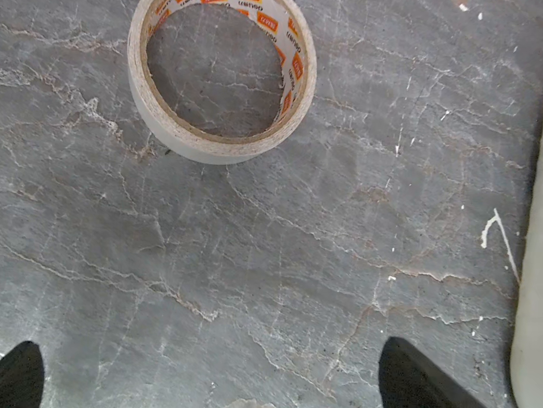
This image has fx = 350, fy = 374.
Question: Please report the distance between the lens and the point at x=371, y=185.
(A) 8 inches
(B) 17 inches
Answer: A

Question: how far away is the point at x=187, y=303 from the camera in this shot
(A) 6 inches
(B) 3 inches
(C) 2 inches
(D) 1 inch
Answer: A

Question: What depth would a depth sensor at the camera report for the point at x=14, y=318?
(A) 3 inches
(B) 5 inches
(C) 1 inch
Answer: B

